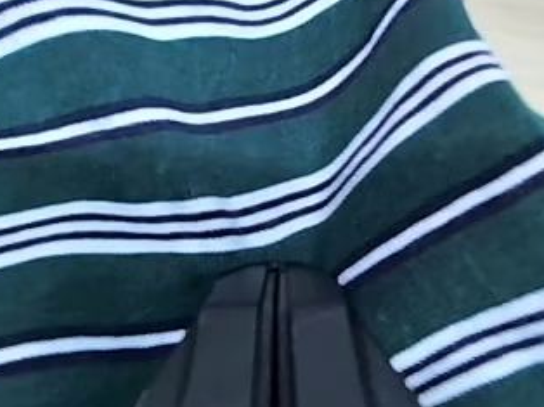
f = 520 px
Need depth of the spot at pixel [87, 193] from the camera. (in mm) Leave out the unit.
=> 99
Need depth of the spot at pixel [399, 177] from the camera. (in mm) Leave out the unit.
=> 96
Need depth of the spot at pixel [4, 335] from the camera. (in mm) Leave out the unit.
=> 92
Need depth of the spot at pixel [104, 2] from the camera. (in mm) Leave out the unit.
=> 110
Need depth of the spot at pixel [342, 156] from the camera. (in mm) Leave out the unit.
=> 104
Need depth of the spot at pixel [78, 319] from the camera. (in mm) Leave out the unit.
=> 93
quick q: the spot at pixel [127, 354] under 200 mm from the cam?
=> Yes
Estimate, in the real 3D scene, the distance from the spot at pixel [104, 2] to the spot at pixel [342, 156]. (in mm) Leave out the unit.
=> 58
